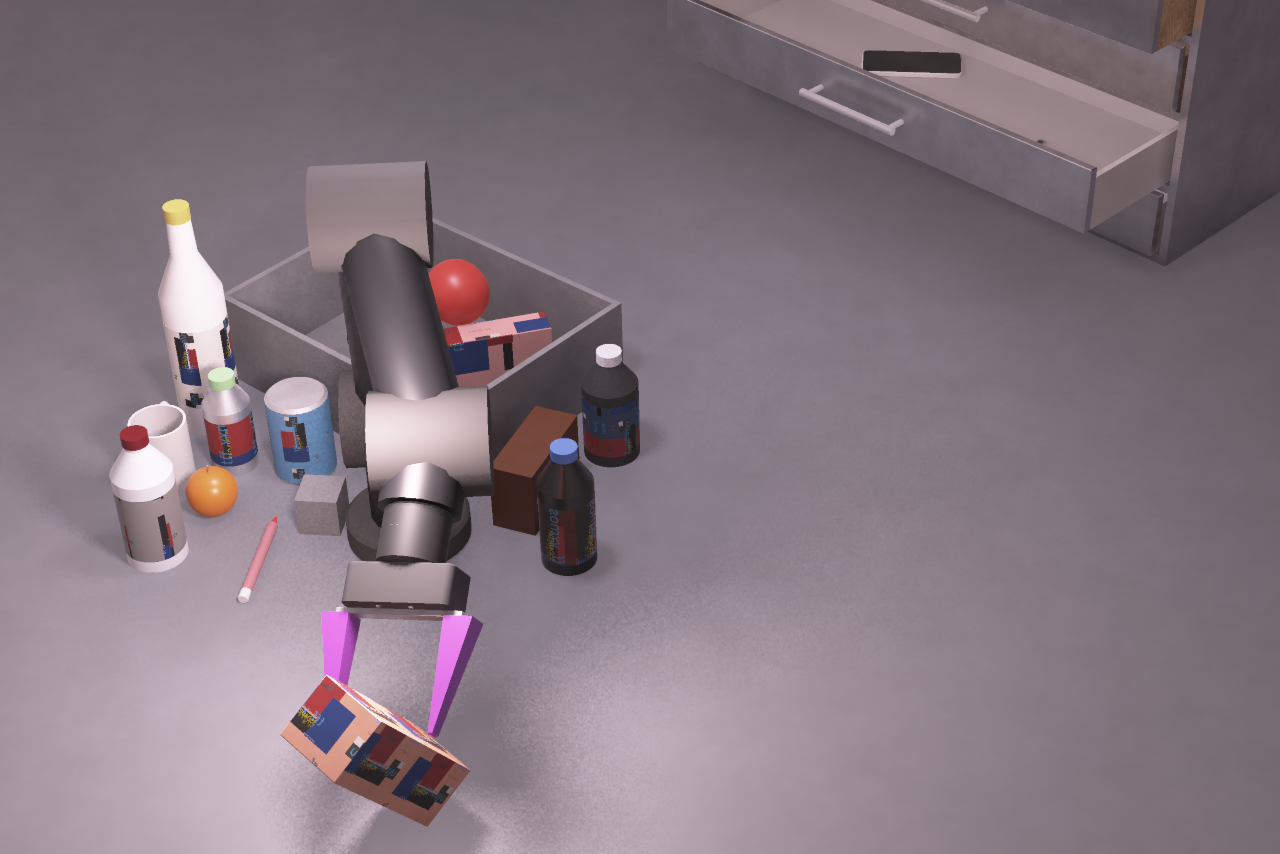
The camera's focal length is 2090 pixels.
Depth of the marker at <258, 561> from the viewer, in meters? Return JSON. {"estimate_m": 2.35}
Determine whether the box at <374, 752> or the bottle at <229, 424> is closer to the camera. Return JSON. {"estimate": "box"}
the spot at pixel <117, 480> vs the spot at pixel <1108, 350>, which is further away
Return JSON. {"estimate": "spot at pixel <1108, 350>"}
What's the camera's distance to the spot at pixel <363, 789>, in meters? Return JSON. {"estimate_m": 1.88}
